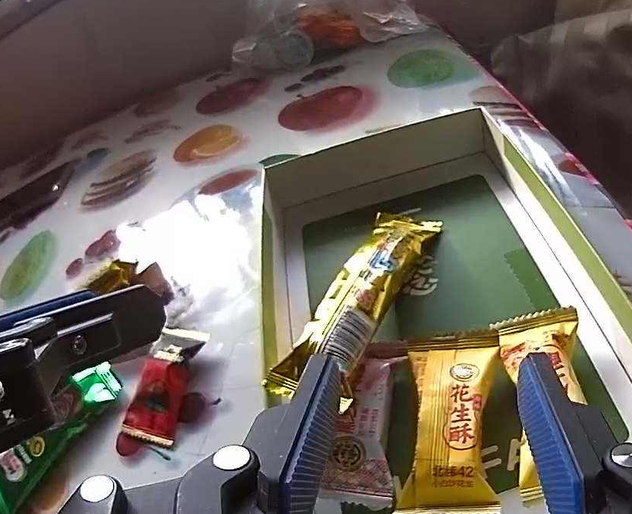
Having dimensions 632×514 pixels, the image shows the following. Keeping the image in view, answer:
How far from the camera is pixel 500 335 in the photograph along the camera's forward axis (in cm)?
19.1

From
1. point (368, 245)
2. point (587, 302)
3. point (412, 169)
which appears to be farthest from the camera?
point (412, 169)

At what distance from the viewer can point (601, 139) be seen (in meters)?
0.50

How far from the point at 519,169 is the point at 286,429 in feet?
0.69

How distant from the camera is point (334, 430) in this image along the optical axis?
107 millimetres

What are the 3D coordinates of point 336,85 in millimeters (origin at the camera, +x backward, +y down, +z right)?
(-462, -174, 16)

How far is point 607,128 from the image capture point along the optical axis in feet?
1.60

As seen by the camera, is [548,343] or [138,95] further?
[138,95]

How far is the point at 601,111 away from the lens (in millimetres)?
487

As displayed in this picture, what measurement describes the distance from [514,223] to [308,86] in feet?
1.02

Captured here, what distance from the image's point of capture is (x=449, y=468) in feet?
0.50

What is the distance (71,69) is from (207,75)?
0.775 feet

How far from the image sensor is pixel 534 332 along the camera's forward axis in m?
0.18

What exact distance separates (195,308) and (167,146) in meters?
0.26

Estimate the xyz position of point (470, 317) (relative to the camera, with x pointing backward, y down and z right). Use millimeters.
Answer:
(-214, 29, 72)

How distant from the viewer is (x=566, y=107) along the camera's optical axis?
1.721 ft

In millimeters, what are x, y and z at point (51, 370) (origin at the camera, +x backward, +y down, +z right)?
(-105, 28, -69)

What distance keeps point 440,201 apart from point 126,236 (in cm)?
25.5

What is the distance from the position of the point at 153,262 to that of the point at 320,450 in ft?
0.87

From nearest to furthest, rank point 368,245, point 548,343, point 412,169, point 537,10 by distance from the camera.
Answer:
point 548,343 → point 368,245 → point 412,169 → point 537,10

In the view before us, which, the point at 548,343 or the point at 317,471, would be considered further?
the point at 548,343

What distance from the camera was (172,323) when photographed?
28.5 centimetres

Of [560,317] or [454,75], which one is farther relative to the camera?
[454,75]
